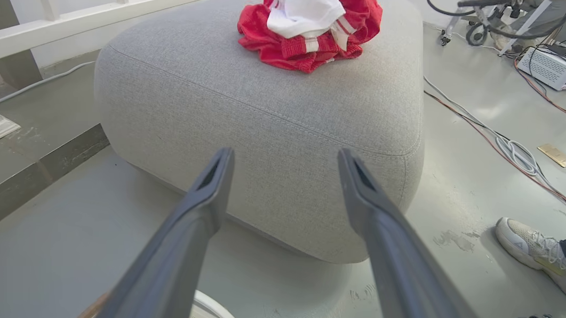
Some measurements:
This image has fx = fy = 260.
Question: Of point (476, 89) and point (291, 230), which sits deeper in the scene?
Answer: point (476, 89)

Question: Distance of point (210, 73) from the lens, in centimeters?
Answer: ~34.3 cm

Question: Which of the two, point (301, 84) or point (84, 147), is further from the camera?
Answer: point (84, 147)

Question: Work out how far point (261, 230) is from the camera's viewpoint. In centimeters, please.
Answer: ~43.5 cm

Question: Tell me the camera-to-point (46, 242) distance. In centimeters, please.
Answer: ~44.5 cm

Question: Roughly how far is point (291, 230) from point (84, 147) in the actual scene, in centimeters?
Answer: ~49.5 cm

